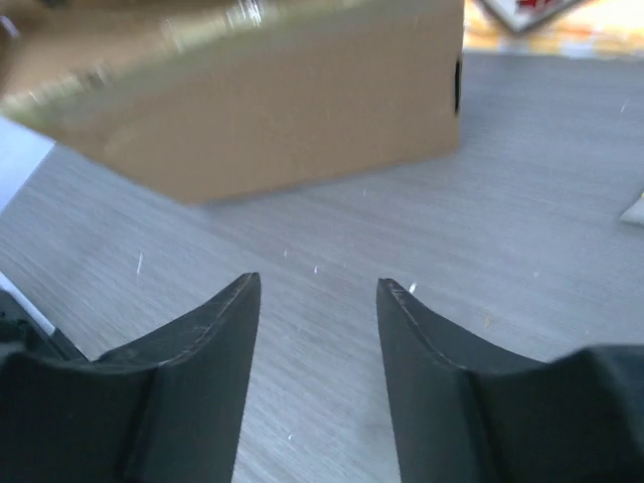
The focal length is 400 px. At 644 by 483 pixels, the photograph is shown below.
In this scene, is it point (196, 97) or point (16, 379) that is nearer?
point (16, 379)

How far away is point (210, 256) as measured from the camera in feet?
1.221

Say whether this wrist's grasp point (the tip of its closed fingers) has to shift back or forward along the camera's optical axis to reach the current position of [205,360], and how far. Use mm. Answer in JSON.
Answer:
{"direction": "back", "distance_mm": 65}

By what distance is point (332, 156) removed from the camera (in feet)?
1.013

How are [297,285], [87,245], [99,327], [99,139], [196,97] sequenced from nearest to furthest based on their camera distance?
[196,97], [99,139], [297,285], [99,327], [87,245]

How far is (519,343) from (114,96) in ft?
0.921

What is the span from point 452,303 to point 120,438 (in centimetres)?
24.2

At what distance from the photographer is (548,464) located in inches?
1.73

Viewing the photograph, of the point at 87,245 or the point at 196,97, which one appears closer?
the point at 196,97

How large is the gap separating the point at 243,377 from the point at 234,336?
0.067ft

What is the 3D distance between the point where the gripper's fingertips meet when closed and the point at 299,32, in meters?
0.132

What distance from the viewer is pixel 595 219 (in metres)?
0.255

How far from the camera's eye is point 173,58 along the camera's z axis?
0.663 ft

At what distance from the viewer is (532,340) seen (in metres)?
0.240

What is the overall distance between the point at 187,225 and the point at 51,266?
0.199 meters

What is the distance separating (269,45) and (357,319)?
188 millimetres

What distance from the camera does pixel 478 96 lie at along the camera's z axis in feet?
1.093

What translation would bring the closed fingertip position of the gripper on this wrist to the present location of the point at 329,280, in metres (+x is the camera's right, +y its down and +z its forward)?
(0.008, 0.013, 0.162)

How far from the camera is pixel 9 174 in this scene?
0.607 metres

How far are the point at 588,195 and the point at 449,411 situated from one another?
0.850ft

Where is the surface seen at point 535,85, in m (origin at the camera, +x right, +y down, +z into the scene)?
(0.172, -0.127, 0.316)

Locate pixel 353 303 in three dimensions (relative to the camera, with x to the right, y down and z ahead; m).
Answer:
(0.023, 0.047, 0.296)

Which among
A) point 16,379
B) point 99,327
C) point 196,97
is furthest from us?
point 99,327

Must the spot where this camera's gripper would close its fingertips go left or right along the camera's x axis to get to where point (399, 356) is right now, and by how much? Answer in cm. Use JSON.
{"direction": "right", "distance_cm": 2.4}

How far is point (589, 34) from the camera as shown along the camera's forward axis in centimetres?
30.5

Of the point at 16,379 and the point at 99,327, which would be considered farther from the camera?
the point at 99,327

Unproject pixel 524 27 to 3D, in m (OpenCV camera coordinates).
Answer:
(0.165, -0.175, 0.320)
